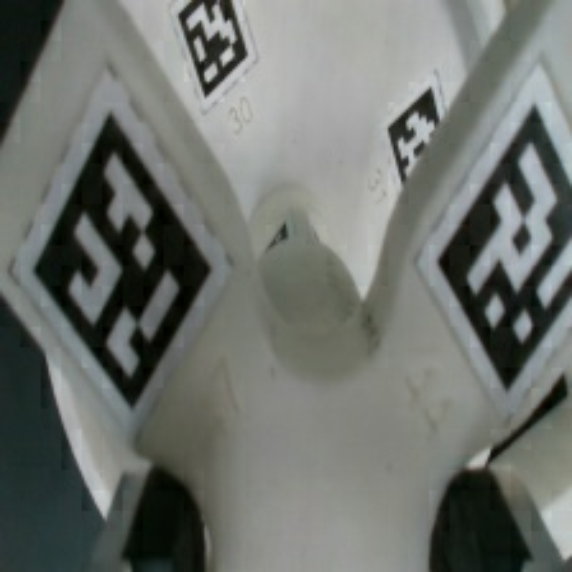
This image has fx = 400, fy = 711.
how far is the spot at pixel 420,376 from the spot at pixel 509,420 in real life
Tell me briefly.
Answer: Just about 16 millimetres.
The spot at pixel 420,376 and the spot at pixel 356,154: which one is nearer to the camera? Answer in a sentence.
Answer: The closer one is the spot at pixel 420,376.
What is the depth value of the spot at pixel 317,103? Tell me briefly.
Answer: Maybe 168 millimetres.
